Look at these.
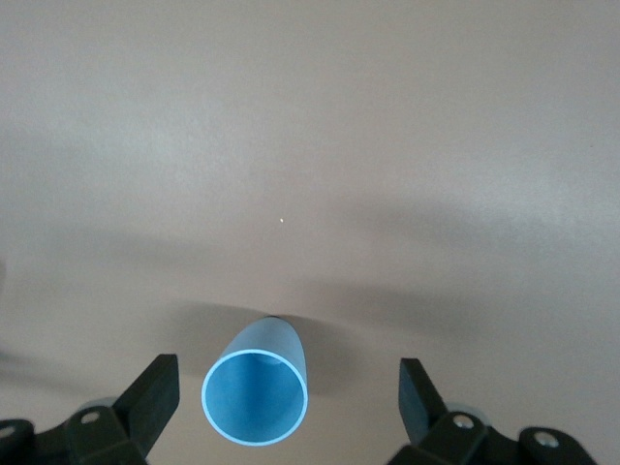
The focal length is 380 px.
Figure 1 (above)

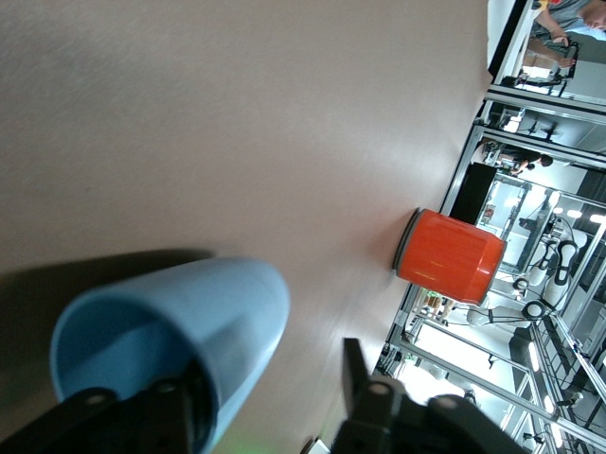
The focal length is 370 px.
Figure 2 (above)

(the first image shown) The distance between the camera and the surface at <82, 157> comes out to 14 inches.
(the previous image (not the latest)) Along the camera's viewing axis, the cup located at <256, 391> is 14 inches out.
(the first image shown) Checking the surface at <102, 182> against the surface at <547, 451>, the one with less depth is the surface at <547, 451>.
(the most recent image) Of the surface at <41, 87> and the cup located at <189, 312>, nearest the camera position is the surface at <41, 87>.
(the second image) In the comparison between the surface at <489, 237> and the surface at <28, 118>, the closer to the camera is the surface at <28, 118>.
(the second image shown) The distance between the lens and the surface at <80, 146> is 5 inches.
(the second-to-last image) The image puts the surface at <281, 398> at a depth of 13 inches.
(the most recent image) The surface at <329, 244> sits 16 inches from the camera.
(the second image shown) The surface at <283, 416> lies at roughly 20 inches from the camera.
